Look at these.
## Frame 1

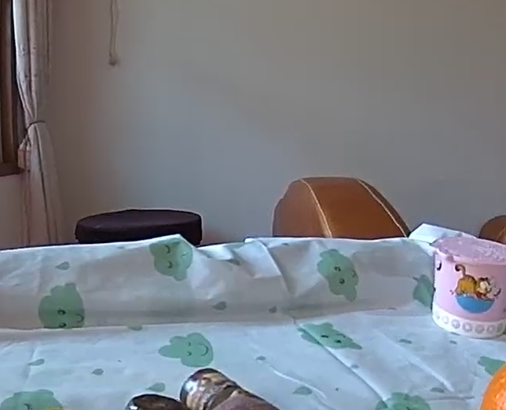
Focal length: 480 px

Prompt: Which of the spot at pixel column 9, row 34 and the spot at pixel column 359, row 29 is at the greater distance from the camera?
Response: The spot at pixel column 359, row 29.

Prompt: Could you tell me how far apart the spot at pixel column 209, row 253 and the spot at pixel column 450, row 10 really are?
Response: 2.72 meters.

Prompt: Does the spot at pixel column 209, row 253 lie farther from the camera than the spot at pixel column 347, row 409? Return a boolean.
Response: True

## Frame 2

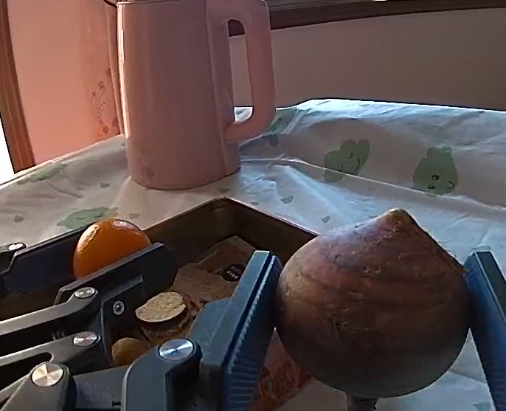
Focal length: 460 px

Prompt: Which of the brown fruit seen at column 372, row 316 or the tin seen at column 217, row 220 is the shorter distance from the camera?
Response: The brown fruit.

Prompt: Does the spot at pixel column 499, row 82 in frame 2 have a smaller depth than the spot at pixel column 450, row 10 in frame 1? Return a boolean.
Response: True

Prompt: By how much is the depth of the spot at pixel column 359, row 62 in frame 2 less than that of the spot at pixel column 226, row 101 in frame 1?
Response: 1.15 meters.

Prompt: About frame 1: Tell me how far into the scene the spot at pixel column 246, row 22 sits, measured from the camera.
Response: 2.56 meters.

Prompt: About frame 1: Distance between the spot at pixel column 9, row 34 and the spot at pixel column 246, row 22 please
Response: 1.24 meters.

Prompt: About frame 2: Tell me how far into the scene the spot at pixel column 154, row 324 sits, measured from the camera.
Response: 0.25 meters.

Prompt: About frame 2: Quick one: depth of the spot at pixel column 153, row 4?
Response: 0.42 meters.

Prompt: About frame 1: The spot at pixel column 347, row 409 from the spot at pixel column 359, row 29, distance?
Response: 2.62 meters.

